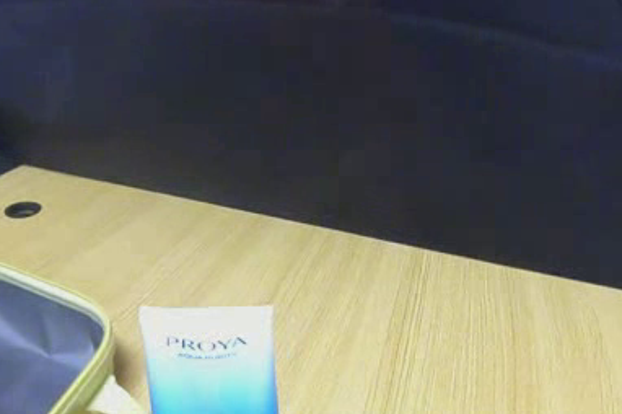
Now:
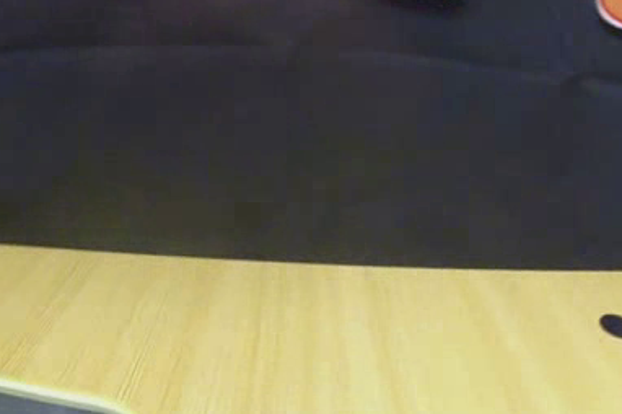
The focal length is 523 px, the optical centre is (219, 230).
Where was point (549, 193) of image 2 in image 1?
[612, 191]
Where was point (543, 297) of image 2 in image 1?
[594, 311]
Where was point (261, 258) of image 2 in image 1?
[309, 219]
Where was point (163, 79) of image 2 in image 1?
[226, 31]
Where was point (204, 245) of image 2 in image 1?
[256, 199]
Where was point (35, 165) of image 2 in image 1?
[111, 105]
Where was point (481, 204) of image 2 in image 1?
[536, 193]
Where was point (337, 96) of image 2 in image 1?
[389, 60]
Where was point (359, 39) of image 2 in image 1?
[411, 3]
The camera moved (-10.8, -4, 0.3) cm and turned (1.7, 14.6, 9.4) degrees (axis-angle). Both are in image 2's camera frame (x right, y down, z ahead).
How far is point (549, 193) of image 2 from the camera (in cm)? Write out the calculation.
Same point in image 1: (612, 191)
Lens distortion: too large to triangulate
Estimated depth ≈ 52.8 cm
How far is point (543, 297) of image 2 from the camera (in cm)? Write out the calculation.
Same point in image 1: (594, 311)
Lens distortion: too large to triangulate
Estimated depth ≈ 57.2 cm
